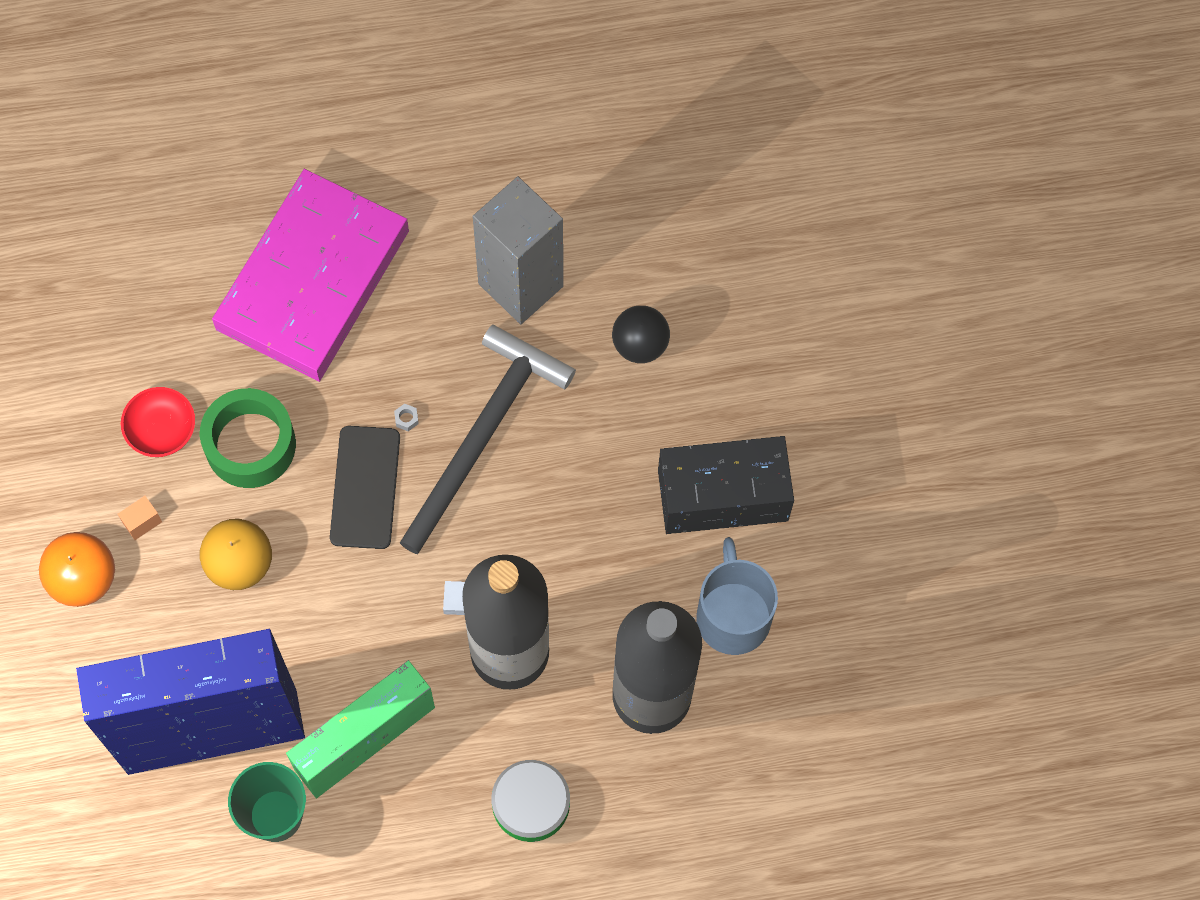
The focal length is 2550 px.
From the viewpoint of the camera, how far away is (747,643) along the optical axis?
2.80 meters

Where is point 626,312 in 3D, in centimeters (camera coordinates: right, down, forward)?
(3.0, -15.7, 290.9)

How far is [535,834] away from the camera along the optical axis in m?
2.74

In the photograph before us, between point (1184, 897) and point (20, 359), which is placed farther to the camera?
point (20, 359)

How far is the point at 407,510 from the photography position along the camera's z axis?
288.8 centimetres

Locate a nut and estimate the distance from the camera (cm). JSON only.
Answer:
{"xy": [406, 424], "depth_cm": 290.7}

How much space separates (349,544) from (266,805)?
0.31 metres

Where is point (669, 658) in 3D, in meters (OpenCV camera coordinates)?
(0.070, 0.210, 2.564)

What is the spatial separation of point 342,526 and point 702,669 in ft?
1.43

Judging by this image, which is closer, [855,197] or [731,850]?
[731,850]

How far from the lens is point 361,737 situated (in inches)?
106.49

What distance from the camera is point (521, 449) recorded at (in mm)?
2914

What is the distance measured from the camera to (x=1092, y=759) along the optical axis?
280.7 centimetres

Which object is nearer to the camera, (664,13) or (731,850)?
(731,850)

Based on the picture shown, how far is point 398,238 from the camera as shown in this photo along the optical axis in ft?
9.74

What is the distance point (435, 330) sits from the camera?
2959mm

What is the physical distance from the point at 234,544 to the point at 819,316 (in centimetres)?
72.7

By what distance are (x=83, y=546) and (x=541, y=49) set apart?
0.82m
